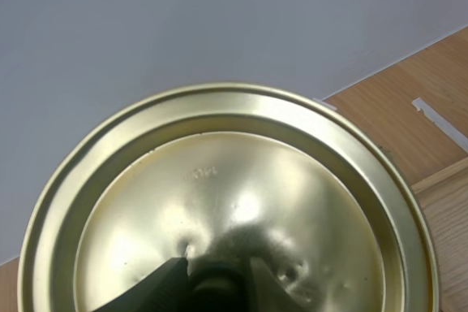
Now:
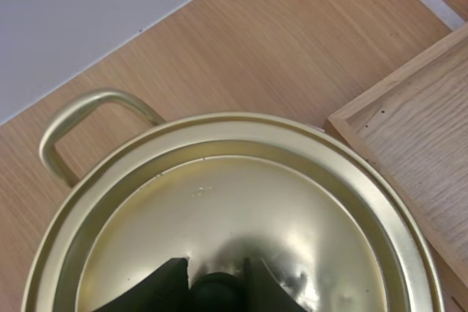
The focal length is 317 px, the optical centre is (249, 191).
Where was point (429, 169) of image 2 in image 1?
[447, 256]
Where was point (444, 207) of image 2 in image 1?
[460, 288]
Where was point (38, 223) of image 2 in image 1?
hidden
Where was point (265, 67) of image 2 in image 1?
hidden
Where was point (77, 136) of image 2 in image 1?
hidden
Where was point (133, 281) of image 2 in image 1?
hidden
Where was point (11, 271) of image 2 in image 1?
hidden
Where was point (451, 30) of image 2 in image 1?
out of view
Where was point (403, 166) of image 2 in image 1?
hidden
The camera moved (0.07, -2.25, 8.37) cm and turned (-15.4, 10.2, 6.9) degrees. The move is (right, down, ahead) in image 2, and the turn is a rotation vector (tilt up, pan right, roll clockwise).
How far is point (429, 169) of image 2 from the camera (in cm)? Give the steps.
Match in image 1: (447, 256)
Lens distortion: small
Without the rotation = (447, 256) rotated by (15.4, -10.2, -6.9) degrees = (375, 149)
Disparity in x = 375 - 429 = -54 px
Pixels from centre = 375 - 249 = 126 px
Depth = (focal length × move right - pixels from centre × move ahead) / disparity = (317 × 0.07 - 126 × 8.37) / (-54) = (22.19 - 1054.62) / (-54) = -1032.43 / (-54) = 19.1 cm
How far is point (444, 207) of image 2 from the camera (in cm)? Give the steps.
Match in image 1: (460, 288)
Lens distortion: small
Without the rotation = (460, 288) rotated by (15.4, -10.2, -6.9) degrees = (385, 176)
Disparity in x = 385 - 444 = -59 px
Pixels from centre = 385 - 249 = 136 px
Depth = (focal length × move right - pixels from centre × move ahead) / disparity = (317 × 0.07 - 136 × 8.37) / (-59) = (22.19 - 1138.32) / (-59) = -1116.13 / (-59) = 18.9 cm
